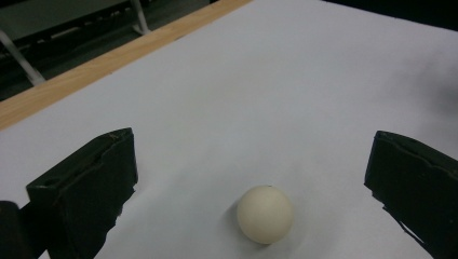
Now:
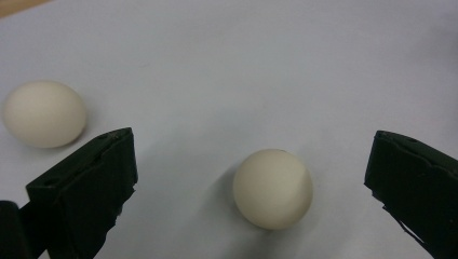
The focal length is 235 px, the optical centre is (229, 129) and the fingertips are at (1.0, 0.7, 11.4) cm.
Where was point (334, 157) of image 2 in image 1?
[316, 187]
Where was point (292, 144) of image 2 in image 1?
[281, 179]
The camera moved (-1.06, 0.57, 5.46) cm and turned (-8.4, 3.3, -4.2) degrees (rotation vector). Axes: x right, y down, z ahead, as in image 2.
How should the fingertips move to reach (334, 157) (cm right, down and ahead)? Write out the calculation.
Same point in image 1: (316, 187)
Lens distortion: small
Without the rotation = (316, 187) rotated by (8.4, -3.3, 4.2) degrees = (296, 156)
Shift in x = 296 - 334 = -38 px
Pixels from centre = 296 - 229 = 67 px
Depth = (focal length * move right - pixels from centre * move ahead) / shift = (235 * (-1.06) - 67 * 5.46) / (-38) = (-249.1 - 365.82) / (-38) = -614.92 / (-38) = 16.2 cm
Right of the camera = (x - centre x) * depth / focal length = (334 - 229) * 16.2 / 235 = 7.2 cm
Down from the camera = (y - centre y) * depth / focal length = (157 - 129) * 16.2 / 235 = 1.9 cm
From the fingertips = (right, down, depth) - fingertips = (7.2, 1.9, 16.2) - (1.0, 0.7, 11.4) = (6.2, 1.2, 4.8) cm
Would closing now pinch that exact spot? no
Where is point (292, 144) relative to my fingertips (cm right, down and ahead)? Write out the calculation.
Same point in image 1: (281, 179)
Lens distortion: small
Without the rotation = (281, 179) rotated by (8.4, -3.3, 4.2) degrees = (264, 147)
Shift in x = 264 - 292 = -28 px
Pixels from centre = 264 - 229 = 35 px
Depth = (focal length * move right - pixels from centre * move ahead) / shift = (235 * (-1.06) - 35 * 5.46) / (-28) = (-249.1 - 191.1) / (-28) = -440.2 / (-28) = 15.7 cm
Right of the camera = (x - centre x) * depth / focal length = (292 - 229) * 15.7 / 235 = 4.2 cm
Down from the camera = (y - centre y) * depth / focal length = (144 - 129) * 15.7 / 235 = 1.0 cm
From the fingertips = (right, down, depth) - fingertips = (4.2, 1.0, 15.7) - (1.0, 0.7, 11.4) = (3.2, 0.3, 4.3) cm
Would closing now pinch that exact spot? no
